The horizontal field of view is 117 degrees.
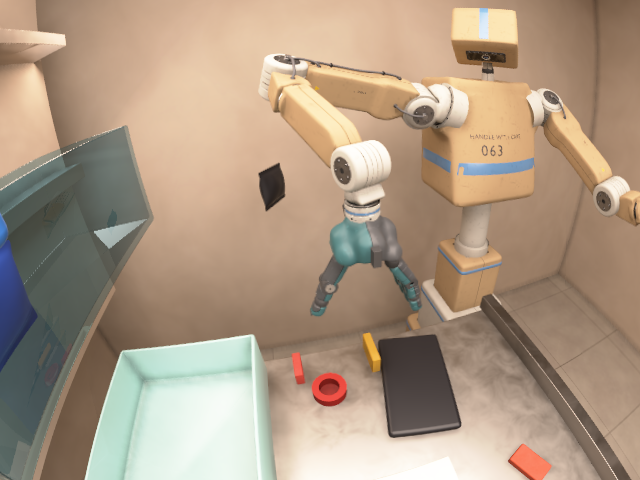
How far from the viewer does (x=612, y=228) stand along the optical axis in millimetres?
1488

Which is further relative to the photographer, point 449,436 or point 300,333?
point 300,333

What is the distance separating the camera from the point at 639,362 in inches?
46.39

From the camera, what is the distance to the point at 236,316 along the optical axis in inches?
67.16

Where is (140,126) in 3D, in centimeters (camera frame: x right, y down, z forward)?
(-76.9, -48.7, 113.3)

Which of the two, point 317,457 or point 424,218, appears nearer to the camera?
point 317,457

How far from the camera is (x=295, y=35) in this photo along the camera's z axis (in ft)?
3.533

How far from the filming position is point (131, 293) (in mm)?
1516

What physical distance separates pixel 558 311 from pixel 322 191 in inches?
74.30

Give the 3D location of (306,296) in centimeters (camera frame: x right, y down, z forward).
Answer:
(-7.5, 31.3, 171.6)

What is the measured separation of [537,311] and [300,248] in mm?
1720

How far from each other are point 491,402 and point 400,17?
4.682 feet

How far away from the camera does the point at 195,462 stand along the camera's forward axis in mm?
509

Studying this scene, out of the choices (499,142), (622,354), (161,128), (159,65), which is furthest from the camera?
(622,354)

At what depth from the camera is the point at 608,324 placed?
1.527 m

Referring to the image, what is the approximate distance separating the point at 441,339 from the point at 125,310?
1.672 metres

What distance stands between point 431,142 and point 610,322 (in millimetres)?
2107

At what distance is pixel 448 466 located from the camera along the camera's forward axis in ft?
1.524

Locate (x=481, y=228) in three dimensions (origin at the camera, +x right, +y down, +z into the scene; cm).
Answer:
(53.1, -3.8, 93.8)

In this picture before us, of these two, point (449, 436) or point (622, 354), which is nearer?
point (449, 436)

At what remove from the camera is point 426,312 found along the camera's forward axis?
121.3 centimetres

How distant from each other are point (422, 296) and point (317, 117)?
96.6 centimetres

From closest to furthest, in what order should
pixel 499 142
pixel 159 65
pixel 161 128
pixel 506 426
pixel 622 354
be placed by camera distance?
1. pixel 506 426
2. pixel 499 142
3. pixel 159 65
4. pixel 161 128
5. pixel 622 354
